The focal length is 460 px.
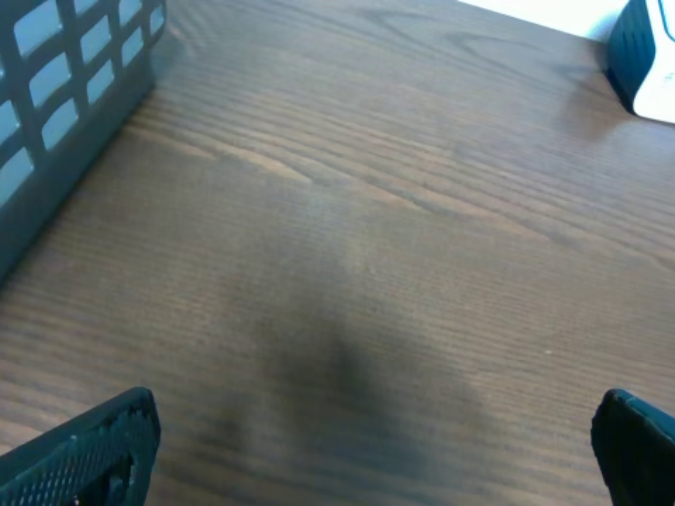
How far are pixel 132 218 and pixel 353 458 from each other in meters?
0.165

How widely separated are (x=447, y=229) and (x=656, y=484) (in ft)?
0.706

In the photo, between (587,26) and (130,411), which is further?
(587,26)

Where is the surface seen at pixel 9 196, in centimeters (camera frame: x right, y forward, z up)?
(-13.2, 19.3, 2.3)

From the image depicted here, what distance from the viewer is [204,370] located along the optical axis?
20.5cm

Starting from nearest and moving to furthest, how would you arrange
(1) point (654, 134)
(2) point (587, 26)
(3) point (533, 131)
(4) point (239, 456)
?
(4) point (239, 456), (3) point (533, 131), (1) point (654, 134), (2) point (587, 26)

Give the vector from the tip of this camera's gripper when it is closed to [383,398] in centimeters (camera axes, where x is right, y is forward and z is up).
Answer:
(1.5, 11.4, -3.3)

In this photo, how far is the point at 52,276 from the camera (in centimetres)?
22.2

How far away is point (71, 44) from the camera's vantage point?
0.662 ft

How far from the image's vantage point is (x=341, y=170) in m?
0.296

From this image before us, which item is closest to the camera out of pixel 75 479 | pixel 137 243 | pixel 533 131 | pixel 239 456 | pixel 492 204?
pixel 75 479

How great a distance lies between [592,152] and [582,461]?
0.839 feet

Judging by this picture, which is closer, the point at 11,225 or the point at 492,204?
the point at 11,225

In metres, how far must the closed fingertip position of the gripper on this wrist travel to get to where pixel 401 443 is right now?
0.116

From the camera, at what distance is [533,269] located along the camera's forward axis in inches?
10.68

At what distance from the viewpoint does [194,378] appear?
0.664ft

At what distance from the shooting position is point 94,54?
0.222m

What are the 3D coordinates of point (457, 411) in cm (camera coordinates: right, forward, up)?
(5.7, 21.0, -7.4)

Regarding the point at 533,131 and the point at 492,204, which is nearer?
the point at 492,204

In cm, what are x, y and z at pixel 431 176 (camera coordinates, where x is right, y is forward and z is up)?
(6.4, 30.7, 5.2)

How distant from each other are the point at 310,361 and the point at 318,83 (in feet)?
0.740

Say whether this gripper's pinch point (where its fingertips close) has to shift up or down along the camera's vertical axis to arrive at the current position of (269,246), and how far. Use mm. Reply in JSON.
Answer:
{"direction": "up", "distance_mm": 37}

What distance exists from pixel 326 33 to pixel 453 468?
357 millimetres

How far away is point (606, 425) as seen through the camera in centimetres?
8.7

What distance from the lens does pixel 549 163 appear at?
338 mm

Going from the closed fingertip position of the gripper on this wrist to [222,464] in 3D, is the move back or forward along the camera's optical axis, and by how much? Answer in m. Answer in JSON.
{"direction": "forward", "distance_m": 0.089}

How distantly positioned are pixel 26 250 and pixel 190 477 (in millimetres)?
135
